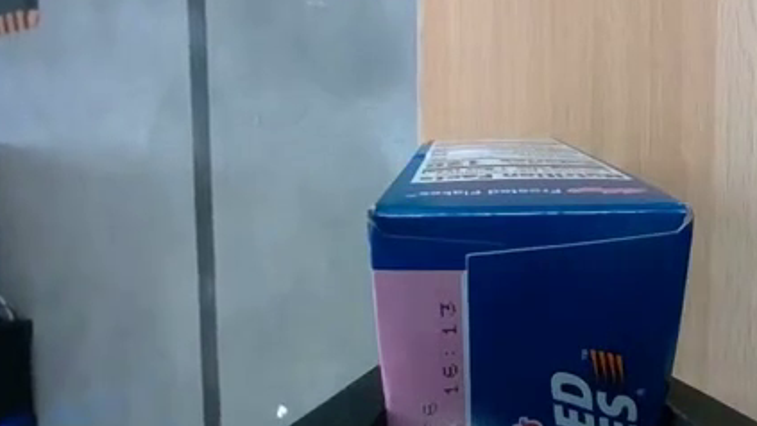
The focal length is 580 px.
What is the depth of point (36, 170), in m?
2.08
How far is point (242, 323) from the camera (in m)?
1.68
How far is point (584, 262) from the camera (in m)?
0.07
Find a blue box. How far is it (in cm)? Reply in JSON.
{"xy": [532, 244], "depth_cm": 7.2}
